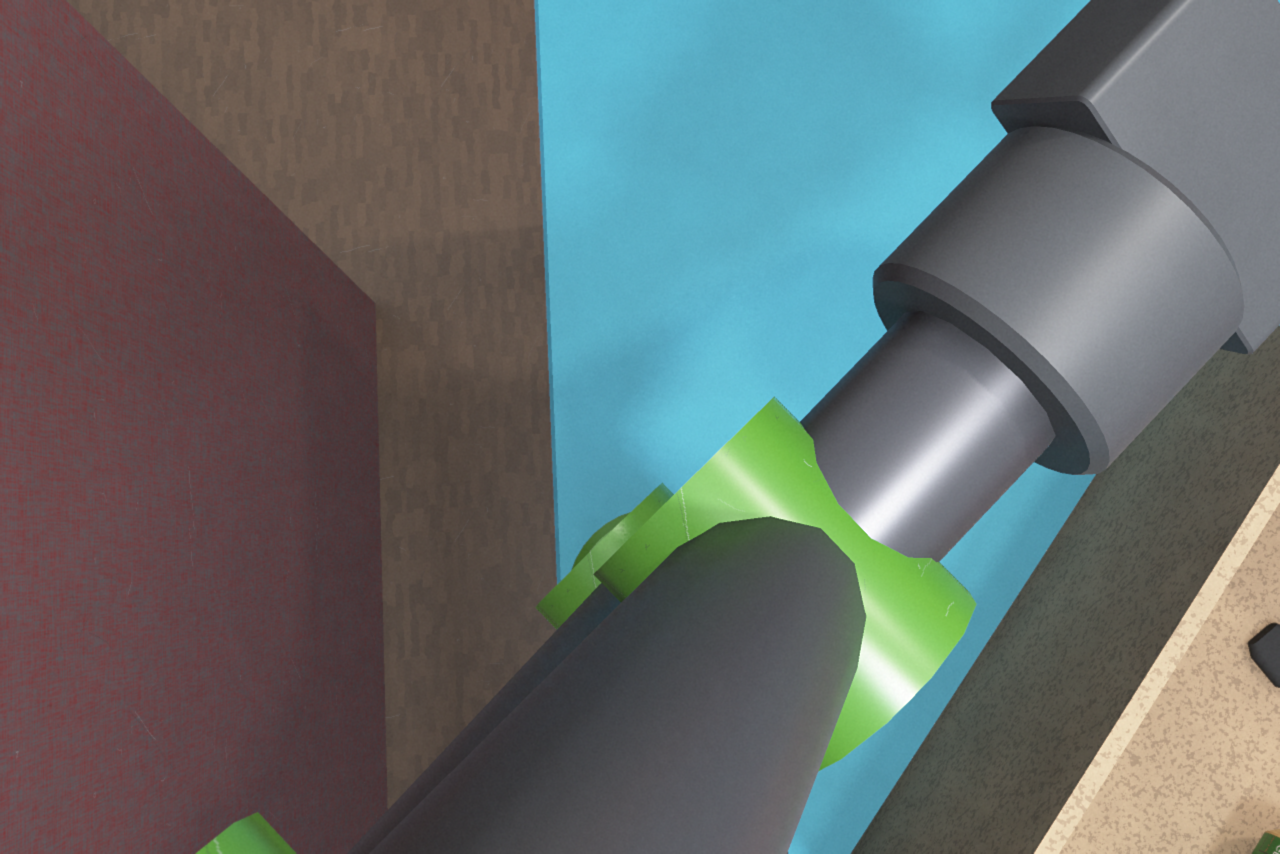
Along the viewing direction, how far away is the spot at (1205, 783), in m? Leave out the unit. 0.56
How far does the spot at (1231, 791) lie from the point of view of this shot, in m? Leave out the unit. 0.56
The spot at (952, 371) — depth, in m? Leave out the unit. 0.27
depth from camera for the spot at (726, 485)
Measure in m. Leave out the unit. 0.26
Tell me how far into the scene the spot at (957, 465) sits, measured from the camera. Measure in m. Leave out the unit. 0.27
